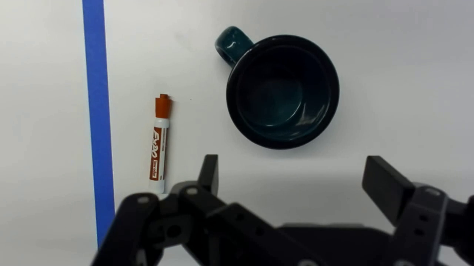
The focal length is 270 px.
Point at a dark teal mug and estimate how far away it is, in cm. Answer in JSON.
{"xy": [283, 81], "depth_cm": 31.7}
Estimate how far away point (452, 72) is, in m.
0.340
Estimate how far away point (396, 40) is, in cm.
33.0
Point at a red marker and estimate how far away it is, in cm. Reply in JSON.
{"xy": [162, 102], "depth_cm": 31.2}
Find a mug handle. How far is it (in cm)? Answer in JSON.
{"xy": [234, 43], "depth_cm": 24.9}
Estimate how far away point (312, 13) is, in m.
0.321
